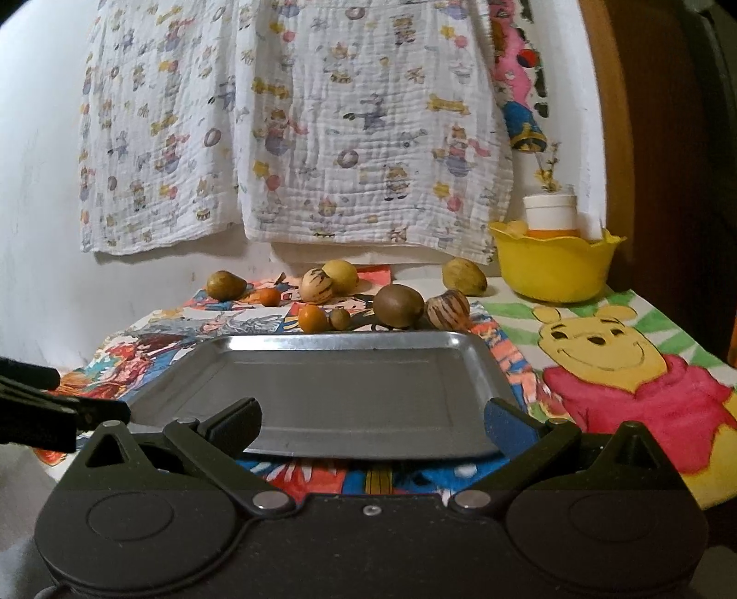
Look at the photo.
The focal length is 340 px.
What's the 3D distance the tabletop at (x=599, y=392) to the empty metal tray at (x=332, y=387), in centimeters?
Estimated: 23.0 centimeters.
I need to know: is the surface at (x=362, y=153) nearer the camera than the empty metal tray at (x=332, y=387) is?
no
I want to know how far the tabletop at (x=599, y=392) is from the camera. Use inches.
Approximately 9.4 inches.
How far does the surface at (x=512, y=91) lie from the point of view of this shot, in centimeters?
I'd estimate 47.3 centimeters.
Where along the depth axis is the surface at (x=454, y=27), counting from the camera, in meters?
Roughly 0.415 meters.
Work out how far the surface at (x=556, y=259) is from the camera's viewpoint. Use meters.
Maybe 0.393 meters.
